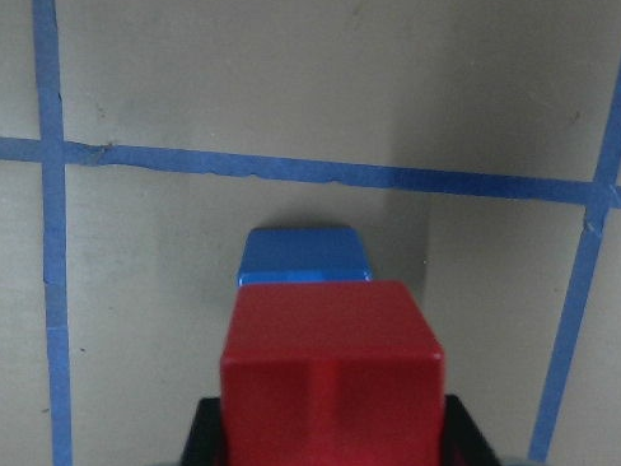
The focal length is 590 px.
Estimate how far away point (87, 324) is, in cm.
27.5
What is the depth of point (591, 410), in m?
0.285
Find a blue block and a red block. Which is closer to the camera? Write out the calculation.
Blue block: pixel (304, 257), depth ≈ 22.6 cm
Red block: pixel (332, 392), depth ≈ 13.1 cm
Compare the depths: 13.1 < 22.6
Answer: red block
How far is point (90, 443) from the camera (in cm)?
29.5
